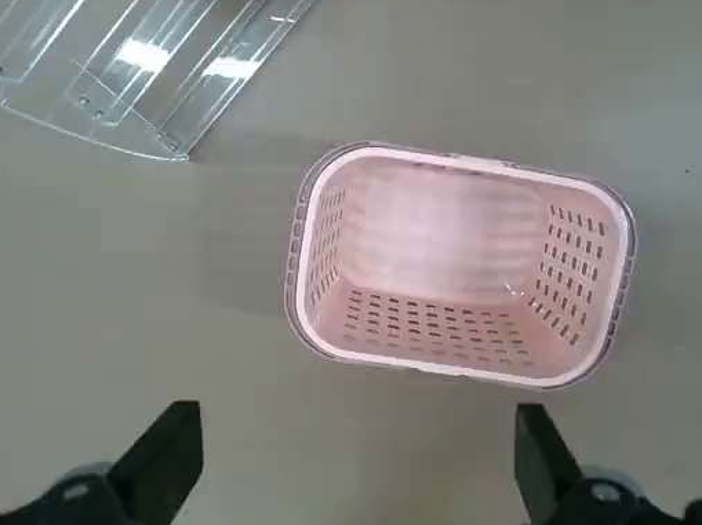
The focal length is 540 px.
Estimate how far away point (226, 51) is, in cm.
59.6
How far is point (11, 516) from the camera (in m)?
0.099
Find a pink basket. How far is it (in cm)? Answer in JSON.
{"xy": [437, 263], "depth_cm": 64.4}
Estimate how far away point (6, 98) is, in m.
0.599
